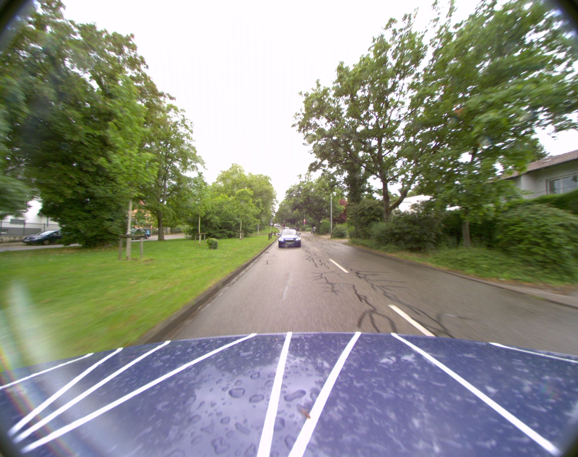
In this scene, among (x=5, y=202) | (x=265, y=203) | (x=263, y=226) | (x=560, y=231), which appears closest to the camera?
(x=5, y=202)

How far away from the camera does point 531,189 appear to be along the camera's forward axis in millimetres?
18707

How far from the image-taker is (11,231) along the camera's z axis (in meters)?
25.5

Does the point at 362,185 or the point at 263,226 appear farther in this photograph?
the point at 263,226

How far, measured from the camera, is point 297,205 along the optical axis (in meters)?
41.5

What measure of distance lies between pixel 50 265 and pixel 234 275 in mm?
7378

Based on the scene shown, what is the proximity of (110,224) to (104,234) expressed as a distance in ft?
9.27

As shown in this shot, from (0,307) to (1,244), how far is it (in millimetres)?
27353

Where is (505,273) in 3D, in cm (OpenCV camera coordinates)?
(662, 130, 625)

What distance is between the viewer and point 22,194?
15.1ft

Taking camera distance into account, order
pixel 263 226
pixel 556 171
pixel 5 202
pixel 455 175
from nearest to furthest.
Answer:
1. pixel 5 202
2. pixel 455 175
3. pixel 556 171
4. pixel 263 226

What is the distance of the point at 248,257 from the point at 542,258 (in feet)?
34.3

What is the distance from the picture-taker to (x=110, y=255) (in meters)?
11.0

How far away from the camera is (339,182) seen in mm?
20747

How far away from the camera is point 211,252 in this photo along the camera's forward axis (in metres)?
12.7

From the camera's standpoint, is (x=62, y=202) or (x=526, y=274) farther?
(x=62, y=202)

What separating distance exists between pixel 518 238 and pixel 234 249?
1350cm

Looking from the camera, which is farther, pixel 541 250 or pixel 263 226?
pixel 263 226

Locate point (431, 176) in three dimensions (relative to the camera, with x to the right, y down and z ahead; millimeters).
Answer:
(6271, -2416, 9020)

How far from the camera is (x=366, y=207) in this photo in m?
17.2

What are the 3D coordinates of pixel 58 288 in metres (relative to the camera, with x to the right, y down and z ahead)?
(-5.75, 1.44, 5.04)

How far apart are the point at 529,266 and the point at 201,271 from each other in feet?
34.7

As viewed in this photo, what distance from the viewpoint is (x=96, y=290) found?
4986mm
